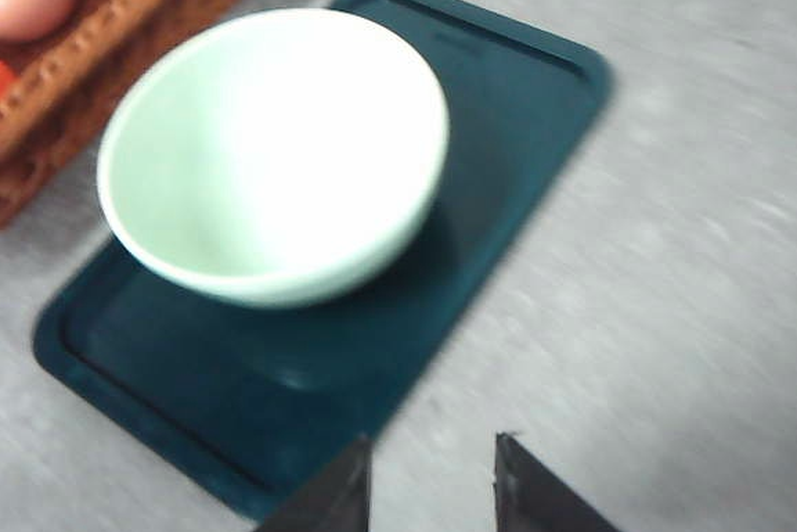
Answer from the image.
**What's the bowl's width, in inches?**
approx. 5.2 in

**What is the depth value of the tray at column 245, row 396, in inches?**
approx. 10.2 in

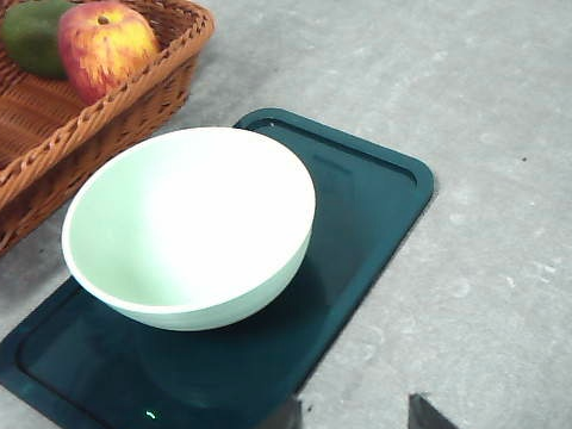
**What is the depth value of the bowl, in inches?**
approx. 13.3 in

